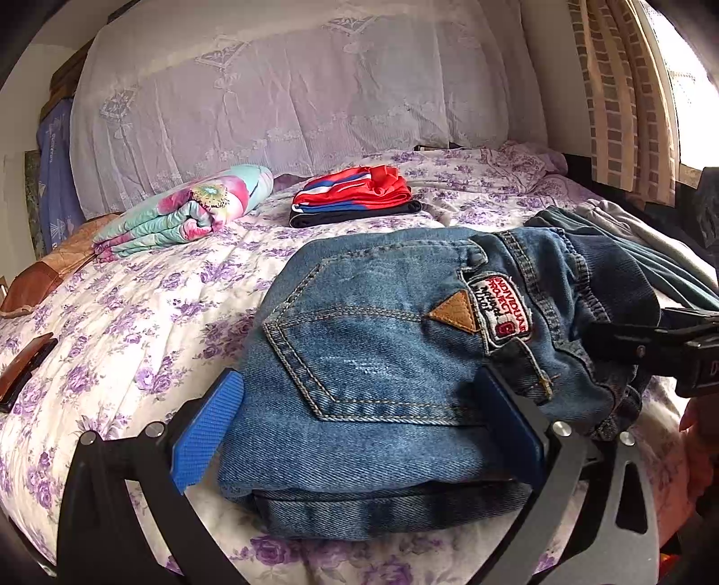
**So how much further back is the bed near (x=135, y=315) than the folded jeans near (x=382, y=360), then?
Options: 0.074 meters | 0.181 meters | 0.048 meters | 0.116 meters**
0.116 meters

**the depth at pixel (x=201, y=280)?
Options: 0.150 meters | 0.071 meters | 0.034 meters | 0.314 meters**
0.314 meters

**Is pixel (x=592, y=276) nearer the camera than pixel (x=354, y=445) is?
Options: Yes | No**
No

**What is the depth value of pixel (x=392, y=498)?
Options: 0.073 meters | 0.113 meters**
0.073 meters

